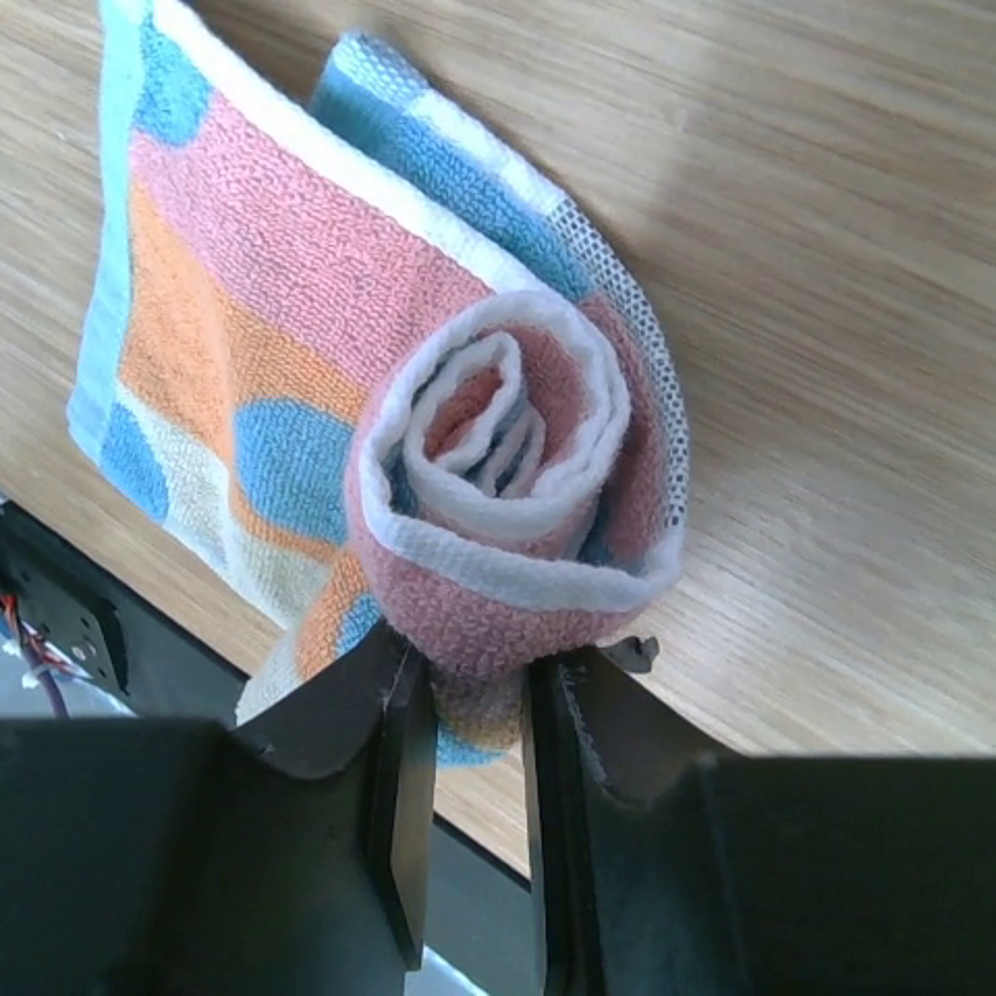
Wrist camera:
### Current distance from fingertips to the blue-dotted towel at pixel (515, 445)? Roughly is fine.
0.04 meters

